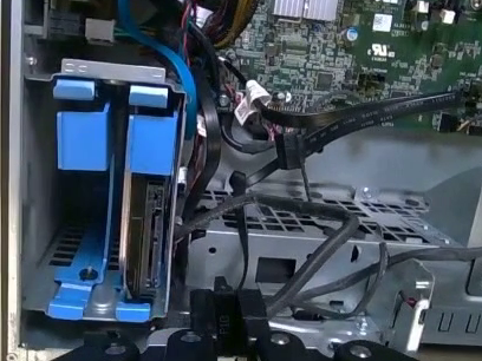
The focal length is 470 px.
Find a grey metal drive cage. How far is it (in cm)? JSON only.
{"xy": [118, 69], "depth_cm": 19.9}
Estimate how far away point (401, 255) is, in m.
0.256
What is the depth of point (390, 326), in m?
0.258
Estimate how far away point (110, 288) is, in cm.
24.8
